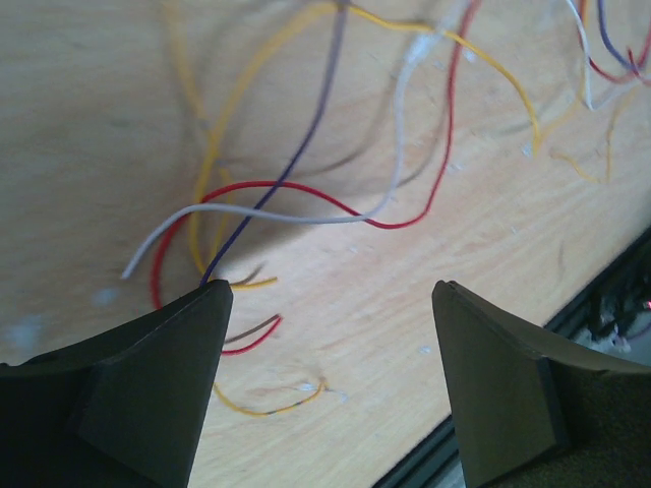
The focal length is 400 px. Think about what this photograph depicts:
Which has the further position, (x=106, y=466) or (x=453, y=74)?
(x=453, y=74)

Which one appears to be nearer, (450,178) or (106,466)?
(106,466)

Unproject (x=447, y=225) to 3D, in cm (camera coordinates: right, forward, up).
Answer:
(6.7, 22.0, 1.1)

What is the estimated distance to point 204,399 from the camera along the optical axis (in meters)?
0.123

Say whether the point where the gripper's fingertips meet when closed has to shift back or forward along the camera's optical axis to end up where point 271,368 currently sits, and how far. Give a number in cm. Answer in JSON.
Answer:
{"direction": "forward", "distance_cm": 3.1}

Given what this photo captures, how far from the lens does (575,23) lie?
0.750 ft

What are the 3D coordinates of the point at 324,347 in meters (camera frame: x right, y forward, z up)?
(0.000, 0.196, -0.050)

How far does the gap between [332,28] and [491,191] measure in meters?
0.138

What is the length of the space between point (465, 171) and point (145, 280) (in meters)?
0.166

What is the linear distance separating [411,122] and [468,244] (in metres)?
0.091

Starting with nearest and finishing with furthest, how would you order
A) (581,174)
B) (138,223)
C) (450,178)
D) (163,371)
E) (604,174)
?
(163,371)
(138,223)
(450,178)
(581,174)
(604,174)

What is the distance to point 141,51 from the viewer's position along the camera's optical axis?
115 millimetres

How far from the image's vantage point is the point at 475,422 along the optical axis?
0.334ft

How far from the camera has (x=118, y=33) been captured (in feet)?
0.361

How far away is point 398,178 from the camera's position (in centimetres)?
18.8

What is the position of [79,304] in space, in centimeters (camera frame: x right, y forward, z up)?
(-7.9, 12.7, -1.9)

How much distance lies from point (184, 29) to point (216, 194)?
0.171 ft

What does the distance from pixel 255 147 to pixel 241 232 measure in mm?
32

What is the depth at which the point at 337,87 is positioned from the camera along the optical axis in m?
0.154

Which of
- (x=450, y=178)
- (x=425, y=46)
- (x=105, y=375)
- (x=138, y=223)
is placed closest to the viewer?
(x=105, y=375)

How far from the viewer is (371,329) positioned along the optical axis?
0.212 m

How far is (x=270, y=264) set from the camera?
0.163 meters

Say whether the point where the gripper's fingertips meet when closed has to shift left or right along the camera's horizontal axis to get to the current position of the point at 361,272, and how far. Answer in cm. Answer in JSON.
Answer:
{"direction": "right", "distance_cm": 2.4}

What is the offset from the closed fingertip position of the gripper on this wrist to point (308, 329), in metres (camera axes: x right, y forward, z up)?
(-0.002, 0.036, -0.022)

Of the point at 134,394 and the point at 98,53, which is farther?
the point at 98,53

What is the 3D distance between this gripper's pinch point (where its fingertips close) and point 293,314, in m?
0.032

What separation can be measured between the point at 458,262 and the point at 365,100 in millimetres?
119
